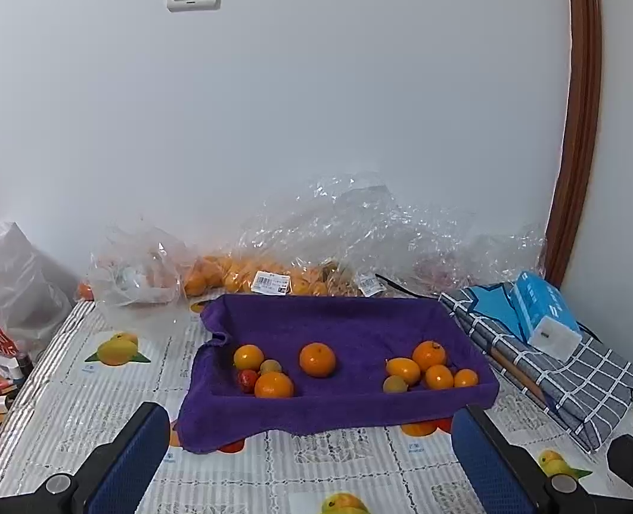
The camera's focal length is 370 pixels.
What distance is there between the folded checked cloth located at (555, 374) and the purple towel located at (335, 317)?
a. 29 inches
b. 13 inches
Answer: b.
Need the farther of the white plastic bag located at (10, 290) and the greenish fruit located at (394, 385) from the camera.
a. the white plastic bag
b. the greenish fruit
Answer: a.
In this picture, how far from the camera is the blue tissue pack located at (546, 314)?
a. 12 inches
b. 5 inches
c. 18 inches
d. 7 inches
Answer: c.
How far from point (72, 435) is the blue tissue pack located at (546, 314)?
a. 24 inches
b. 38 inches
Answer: a.
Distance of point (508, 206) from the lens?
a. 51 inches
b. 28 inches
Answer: b.
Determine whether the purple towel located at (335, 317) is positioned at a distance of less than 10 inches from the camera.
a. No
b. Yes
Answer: a.
